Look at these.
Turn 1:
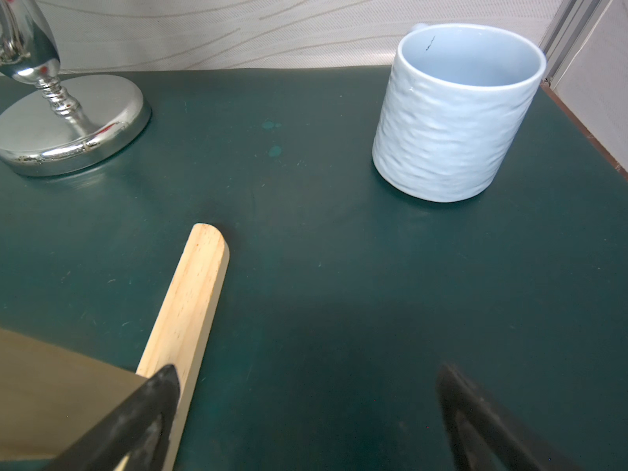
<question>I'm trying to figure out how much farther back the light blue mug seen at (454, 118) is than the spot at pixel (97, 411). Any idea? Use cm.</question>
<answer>7.3 centimetres.</answer>
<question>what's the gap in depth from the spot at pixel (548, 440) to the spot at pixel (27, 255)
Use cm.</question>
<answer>6.6 centimetres.</answer>
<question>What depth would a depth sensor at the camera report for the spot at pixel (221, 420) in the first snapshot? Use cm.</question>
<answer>14.4 centimetres.</answer>
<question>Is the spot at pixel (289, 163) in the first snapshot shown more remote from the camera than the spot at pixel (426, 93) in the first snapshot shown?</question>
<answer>Yes.</answer>
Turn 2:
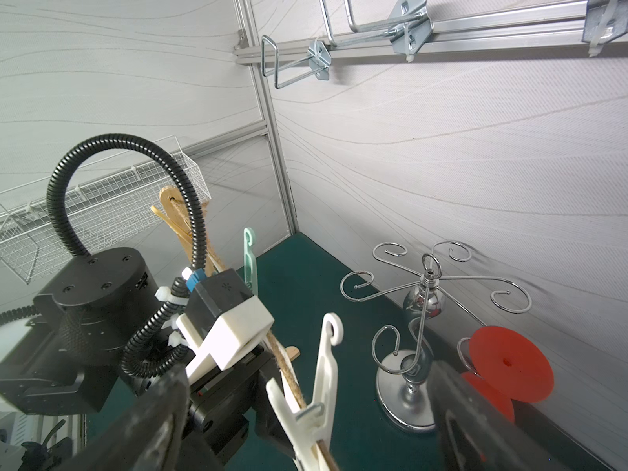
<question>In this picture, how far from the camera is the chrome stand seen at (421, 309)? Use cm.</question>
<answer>39.9 centimetres.</answer>
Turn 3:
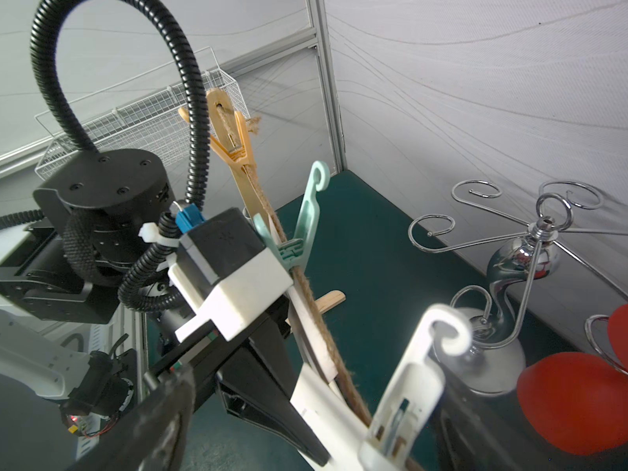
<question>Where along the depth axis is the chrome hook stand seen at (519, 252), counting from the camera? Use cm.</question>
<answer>29.9 centimetres.</answer>
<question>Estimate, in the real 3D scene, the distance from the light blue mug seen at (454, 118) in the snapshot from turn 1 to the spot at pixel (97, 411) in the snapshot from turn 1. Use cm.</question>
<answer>23.7 centimetres.</answer>
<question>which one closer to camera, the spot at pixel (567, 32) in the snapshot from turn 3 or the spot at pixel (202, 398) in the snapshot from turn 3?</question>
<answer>The spot at pixel (202, 398) in the snapshot from turn 3.</answer>
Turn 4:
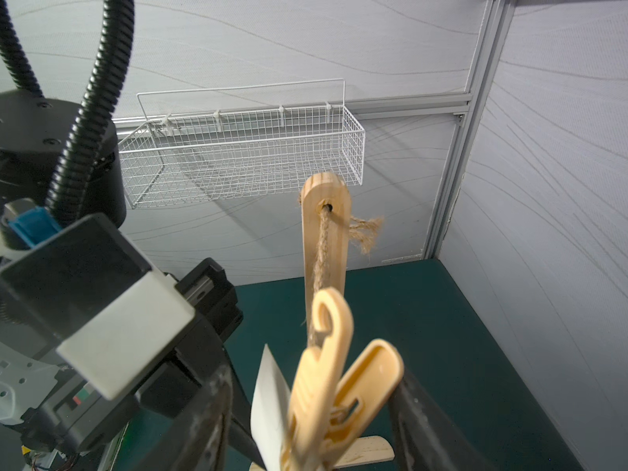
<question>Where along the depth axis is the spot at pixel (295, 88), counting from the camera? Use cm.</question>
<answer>47.0 centimetres.</answer>
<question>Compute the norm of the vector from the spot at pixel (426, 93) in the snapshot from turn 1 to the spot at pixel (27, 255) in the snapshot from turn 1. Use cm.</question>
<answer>32.6 centimetres.</answer>
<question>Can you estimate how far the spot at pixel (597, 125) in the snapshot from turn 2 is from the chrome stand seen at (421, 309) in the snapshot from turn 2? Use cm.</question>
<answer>27.8 centimetres.</answer>
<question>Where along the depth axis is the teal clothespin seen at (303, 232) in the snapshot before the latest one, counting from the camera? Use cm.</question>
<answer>14.4 centimetres.</answer>
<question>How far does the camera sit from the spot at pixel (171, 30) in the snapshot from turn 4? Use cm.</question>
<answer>39.6 centimetres.</answer>
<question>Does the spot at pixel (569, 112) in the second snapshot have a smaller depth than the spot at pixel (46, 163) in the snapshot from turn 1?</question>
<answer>No.</answer>
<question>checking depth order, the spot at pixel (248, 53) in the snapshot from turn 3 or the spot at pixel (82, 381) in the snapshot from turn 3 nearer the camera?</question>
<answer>The spot at pixel (82, 381) in the snapshot from turn 3.</answer>
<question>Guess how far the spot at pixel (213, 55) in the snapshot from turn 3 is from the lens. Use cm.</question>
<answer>56.7 centimetres.</answer>
